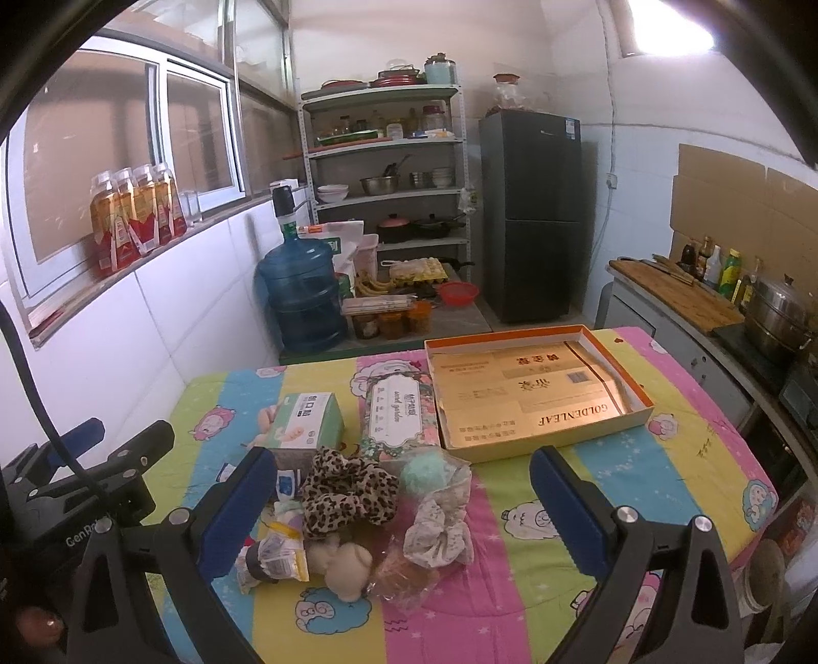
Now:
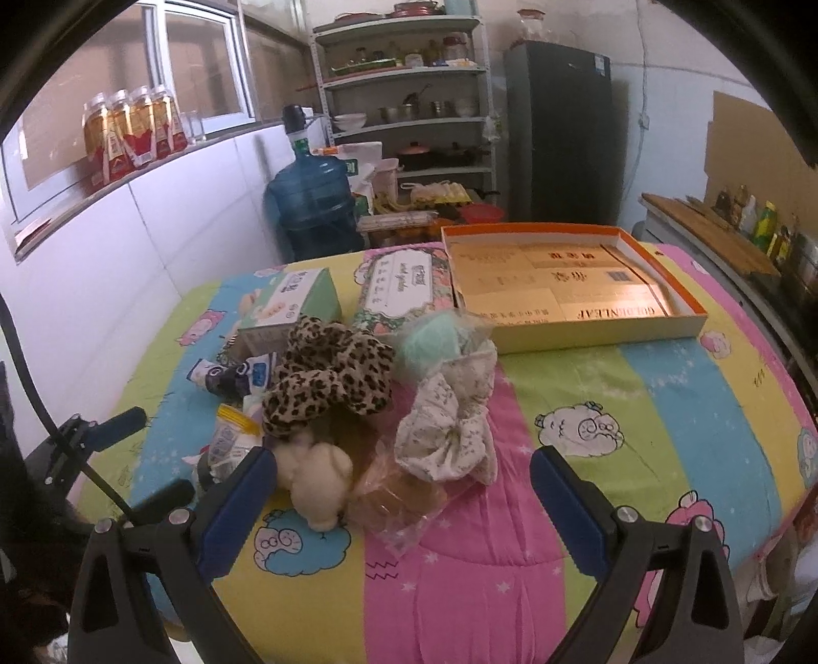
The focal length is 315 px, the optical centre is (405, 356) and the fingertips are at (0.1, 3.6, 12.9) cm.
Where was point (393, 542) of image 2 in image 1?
[404, 606]
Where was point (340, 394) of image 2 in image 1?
[362, 513]
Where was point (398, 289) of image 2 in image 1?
[394, 419]
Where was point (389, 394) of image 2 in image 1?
[396, 508]
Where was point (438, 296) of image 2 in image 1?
[427, 426]
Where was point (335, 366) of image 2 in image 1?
[355, 492]
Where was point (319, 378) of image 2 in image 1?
[346, 502]
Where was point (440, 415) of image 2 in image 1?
[433, 526]
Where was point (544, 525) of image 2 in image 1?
[509, 587]
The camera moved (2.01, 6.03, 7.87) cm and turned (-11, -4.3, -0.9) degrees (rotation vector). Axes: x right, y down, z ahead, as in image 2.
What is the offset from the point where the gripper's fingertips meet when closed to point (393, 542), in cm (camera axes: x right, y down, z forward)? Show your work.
In image 1: (404, 606)
Lens distortion: significant, but it mostly cancels in the depth
Corrected for the turn = (404, 606) rotated by (11, 4.3, 0.9) degrees = (423, 520)
Disparity in x = 423 − 393 = 30 px
Pixels from centre = 423 − 405 = 18 px
Depth = (focal length × move right − pixels from centre × move ahead) ÷ disparity = (315 × 2.01 − 18 × 7.87) ÷ 30 = (633.15 − 141.66) ÷ 30 = 491.49 ÷ 30 = 16.4 cm
Right of the camera ≈ -0.7 cm
Down from the camera ≈ 11.1 cm
Offset = (right, down, depth) − fingertips = (-0.7, 11.1, 16.4) − (0.1, 3.6, 12.9) = (-0.8, 7.5, 3.5) cm
Is that point where the fingertips would close? no
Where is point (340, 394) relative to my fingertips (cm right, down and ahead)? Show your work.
In image 1: (362, 513)
Lens distortion: too large to triangulate
Depth ≈ 18.2 cm
Right of the camera = (x − centre x) × depth ÷ focal length = (340 − 405) × 18.2 ÷ 315 = -3.8 cm
Down from the camera = (y − centre y) × depth ÷ focal length = (394 − 356) × 18.2 ÷ 315 = 2.2 cm
Offset = (right, down, depth) − fingertips = (-3.8, 2.2, 18.2) − (0.1, 3.6, 12.9) = (-3.9, -1.4, 5.3) cm
Is that point where the fingertips would close? no
